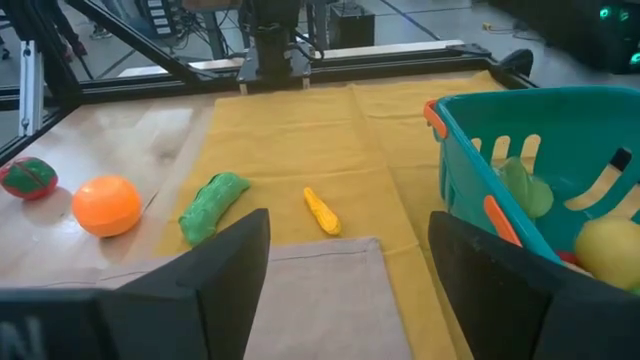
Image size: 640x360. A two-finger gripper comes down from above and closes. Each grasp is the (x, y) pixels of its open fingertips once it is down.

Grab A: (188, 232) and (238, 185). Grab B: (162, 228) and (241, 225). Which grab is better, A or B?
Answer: B

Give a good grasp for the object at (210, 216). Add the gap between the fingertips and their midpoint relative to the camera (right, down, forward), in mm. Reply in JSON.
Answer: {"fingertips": [[186, 200], [247, 215]], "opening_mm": 71, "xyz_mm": [-98, 28, 310]}

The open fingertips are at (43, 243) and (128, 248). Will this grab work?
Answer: No

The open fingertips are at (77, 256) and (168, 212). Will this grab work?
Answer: No

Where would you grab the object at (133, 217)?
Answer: [[68, 235], [152, 193]]

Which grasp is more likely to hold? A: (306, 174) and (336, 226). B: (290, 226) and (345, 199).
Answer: B

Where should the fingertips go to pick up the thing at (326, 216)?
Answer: [[301, 218], [335, 204]]

